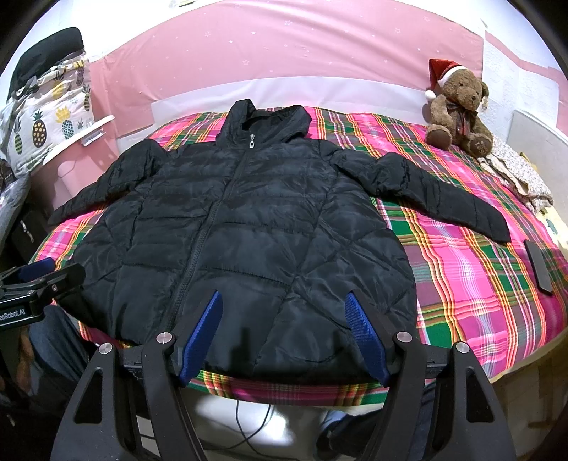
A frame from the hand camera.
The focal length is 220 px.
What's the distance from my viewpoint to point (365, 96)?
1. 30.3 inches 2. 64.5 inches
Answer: 1. 30.3 inches
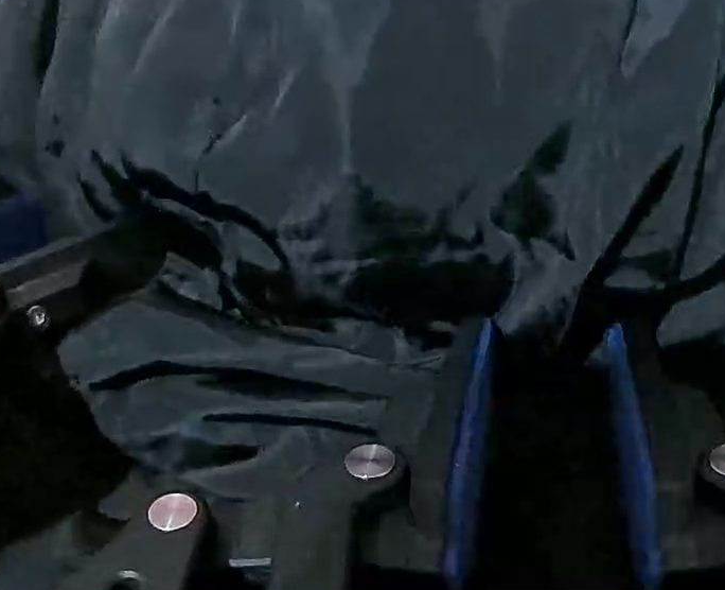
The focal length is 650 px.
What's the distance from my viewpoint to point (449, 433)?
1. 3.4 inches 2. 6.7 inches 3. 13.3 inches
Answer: 1. 3.4 inches
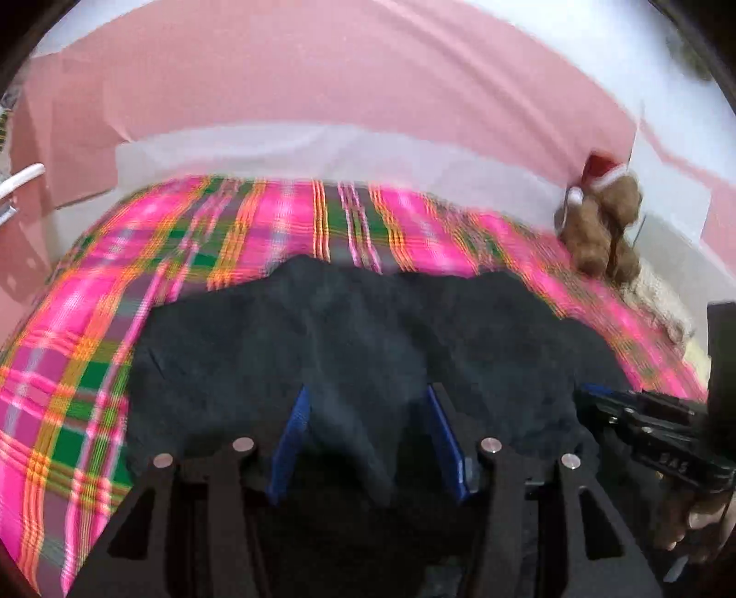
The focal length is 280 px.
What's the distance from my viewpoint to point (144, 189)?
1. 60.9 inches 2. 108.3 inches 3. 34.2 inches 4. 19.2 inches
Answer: 4. 19.2 inches
